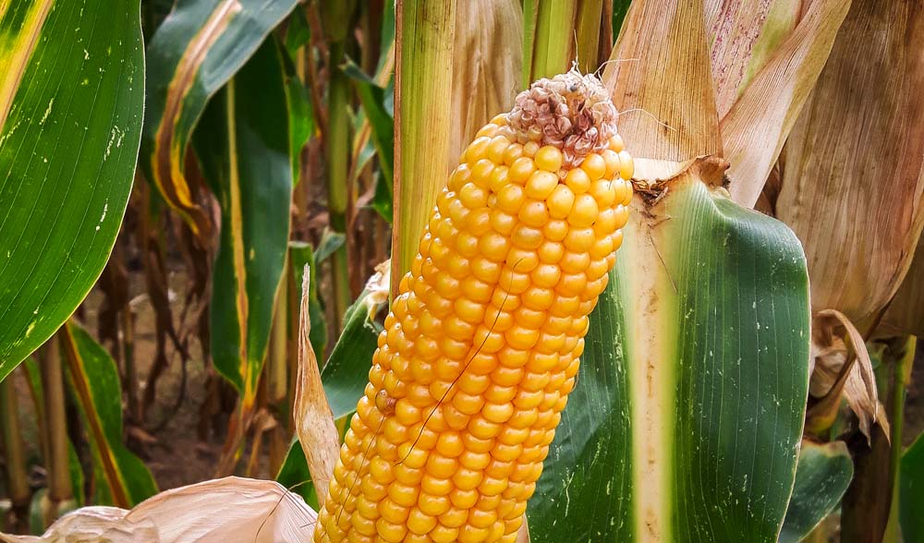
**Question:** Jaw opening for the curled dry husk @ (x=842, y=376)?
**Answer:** About 35 mm

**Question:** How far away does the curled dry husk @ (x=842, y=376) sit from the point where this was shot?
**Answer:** About 658 mm

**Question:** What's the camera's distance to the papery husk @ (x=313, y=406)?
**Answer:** About 537 mm

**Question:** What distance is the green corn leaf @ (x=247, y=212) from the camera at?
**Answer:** About 852 mm

